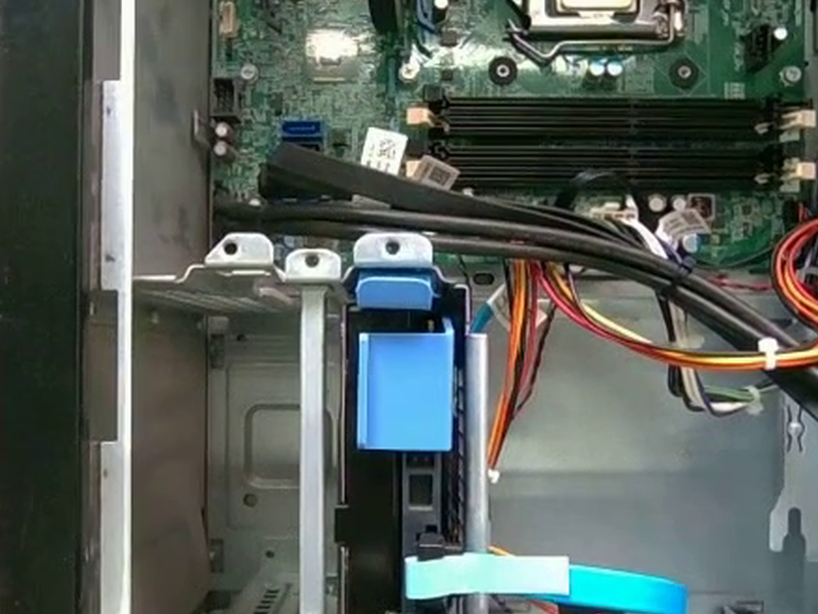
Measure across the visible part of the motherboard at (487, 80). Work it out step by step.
Actual size ≈ 24.2 cm
Edge pixels: (214, 80), (803, 80)
Size in the image = 803 - 214 = 589 px
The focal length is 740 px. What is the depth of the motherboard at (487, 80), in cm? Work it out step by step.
Depth = focal length · actual size / size in the image = 740 · 24.2 / 589 = 30.4 cm
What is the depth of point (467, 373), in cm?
17.6
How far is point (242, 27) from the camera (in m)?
0.31
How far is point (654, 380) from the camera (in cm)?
32.0
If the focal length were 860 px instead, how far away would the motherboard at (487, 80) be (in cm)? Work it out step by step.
Depth = focal length · actual size / size in the image = 860 · 24.2 / 589 = 35.3 cm
